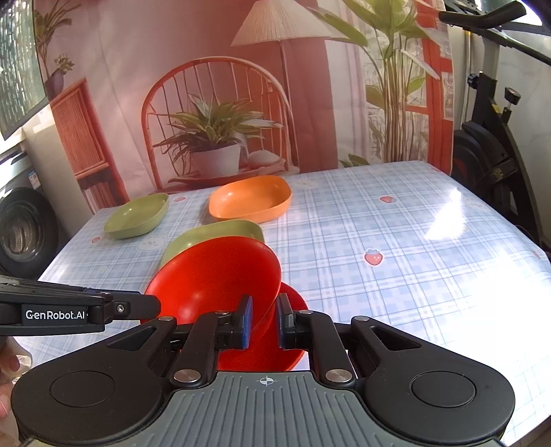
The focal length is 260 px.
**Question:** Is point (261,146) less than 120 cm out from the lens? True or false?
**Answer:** true

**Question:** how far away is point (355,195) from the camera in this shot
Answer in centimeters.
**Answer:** That's 45.7 cm.

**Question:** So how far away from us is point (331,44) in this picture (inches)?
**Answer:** Roughly 19.1 in.

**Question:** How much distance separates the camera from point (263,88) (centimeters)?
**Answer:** 56.8 cm.

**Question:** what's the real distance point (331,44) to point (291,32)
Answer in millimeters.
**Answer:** My estimate is 105 mm.

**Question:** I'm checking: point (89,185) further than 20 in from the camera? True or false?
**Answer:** true

